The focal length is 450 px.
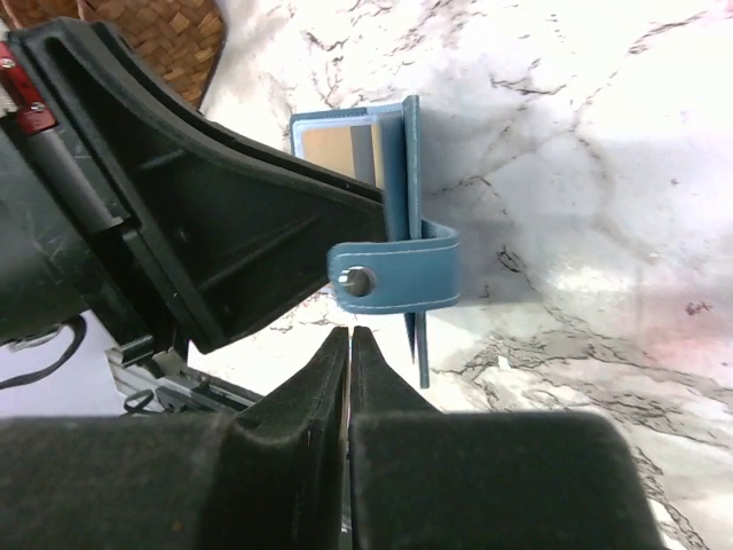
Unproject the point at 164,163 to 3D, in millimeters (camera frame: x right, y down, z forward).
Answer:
(-59, -33, 128)

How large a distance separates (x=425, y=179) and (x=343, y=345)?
0.384 ft

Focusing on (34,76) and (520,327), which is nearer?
(34,76)

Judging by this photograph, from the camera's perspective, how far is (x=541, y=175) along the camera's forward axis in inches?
6.93

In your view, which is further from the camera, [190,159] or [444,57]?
[444,57]

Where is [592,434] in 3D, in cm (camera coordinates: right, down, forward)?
(1.7, 1.2, 3.3)

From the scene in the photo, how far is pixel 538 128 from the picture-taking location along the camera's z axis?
6.76 inches

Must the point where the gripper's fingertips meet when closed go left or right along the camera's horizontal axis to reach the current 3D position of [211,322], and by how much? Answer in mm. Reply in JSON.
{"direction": "left", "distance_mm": 44}

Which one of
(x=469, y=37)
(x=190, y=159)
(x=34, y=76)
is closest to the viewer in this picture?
(x=34, y=76)

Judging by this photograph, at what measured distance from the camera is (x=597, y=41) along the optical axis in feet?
0.494

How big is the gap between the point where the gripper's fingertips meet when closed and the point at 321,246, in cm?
3.5

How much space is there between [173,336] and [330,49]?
167 mm

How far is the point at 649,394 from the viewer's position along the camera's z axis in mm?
172

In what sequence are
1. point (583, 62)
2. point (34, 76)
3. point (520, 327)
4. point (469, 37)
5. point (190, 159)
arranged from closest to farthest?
point (34, 76)
point (190, 159)
point (583, 62)
point (469, 37)
point (520, 327)

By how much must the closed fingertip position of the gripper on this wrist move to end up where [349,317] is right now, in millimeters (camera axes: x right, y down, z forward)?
(-6, 5, 130)

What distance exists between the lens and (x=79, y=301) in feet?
0.450

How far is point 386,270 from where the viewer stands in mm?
125

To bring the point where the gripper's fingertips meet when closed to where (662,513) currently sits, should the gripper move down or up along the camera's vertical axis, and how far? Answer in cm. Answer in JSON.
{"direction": "down", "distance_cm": 7.7}

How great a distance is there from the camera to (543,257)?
7.29 inches

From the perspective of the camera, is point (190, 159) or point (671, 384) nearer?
point (190, 159)

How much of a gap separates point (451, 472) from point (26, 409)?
787 millimetres

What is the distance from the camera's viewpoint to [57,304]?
0.134 m

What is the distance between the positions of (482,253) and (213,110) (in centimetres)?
22.2

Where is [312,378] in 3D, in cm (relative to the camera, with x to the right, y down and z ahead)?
(-1.2, 2.2, 9.7)

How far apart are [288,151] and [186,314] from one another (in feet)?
0.525

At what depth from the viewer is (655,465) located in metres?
0.178

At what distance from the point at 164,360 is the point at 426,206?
13.5cm
